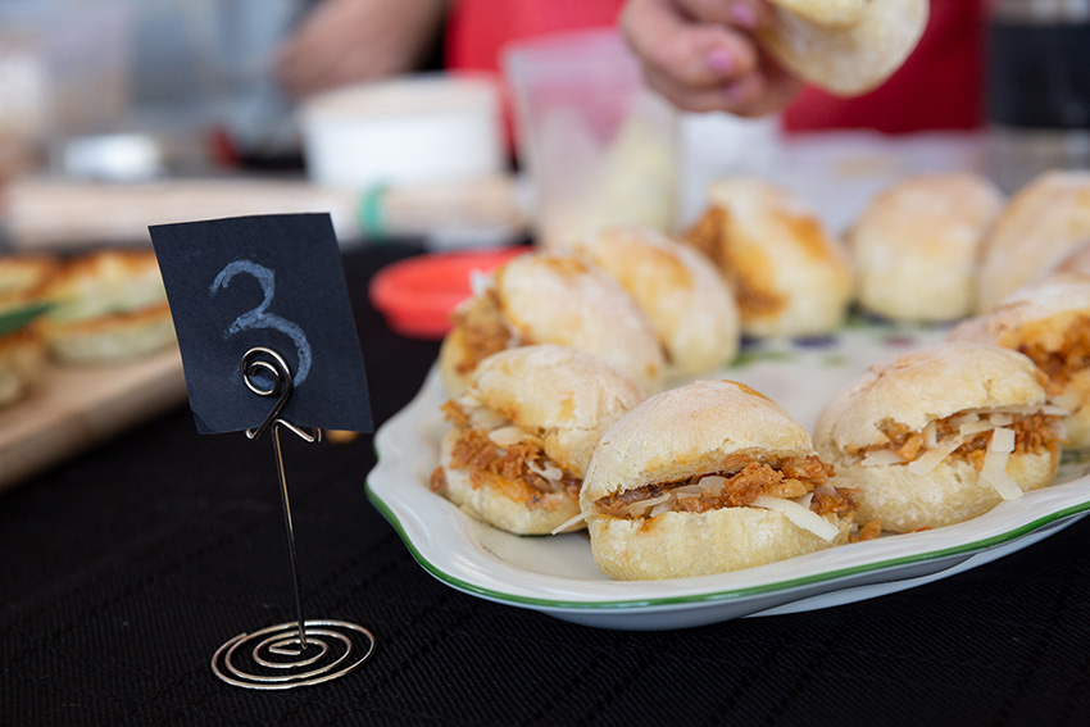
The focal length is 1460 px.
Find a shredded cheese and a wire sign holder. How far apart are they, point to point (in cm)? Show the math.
Shredded cheese: at (799, 516), depth ≈ 38.3 cm
Wire sign holder: at (296, 636), depth ≈ 40.6 cm
Gap across the image ≈ 14.0 cm
Depth gap = 40.6 - 38.3 = 2.3 cm
Straight-line distance = √(gap across the image² + depth gap²) = √(14.0² + 2.3²) = 14.2 cm
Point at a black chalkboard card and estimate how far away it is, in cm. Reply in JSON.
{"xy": [264, 312], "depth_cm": 38.1}
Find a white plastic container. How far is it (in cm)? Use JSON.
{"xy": [403, 131], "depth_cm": 96.8}
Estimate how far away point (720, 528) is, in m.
0.384
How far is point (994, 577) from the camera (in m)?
0.406
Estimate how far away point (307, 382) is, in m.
0.387
